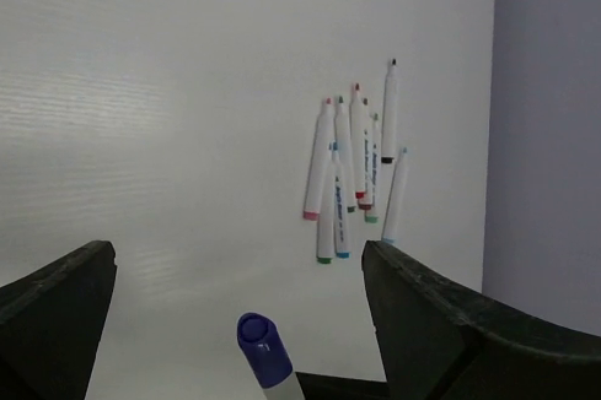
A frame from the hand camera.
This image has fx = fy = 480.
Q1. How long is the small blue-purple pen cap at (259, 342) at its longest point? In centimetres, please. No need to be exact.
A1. 3

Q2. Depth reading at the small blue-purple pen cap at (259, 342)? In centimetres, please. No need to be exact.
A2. 15

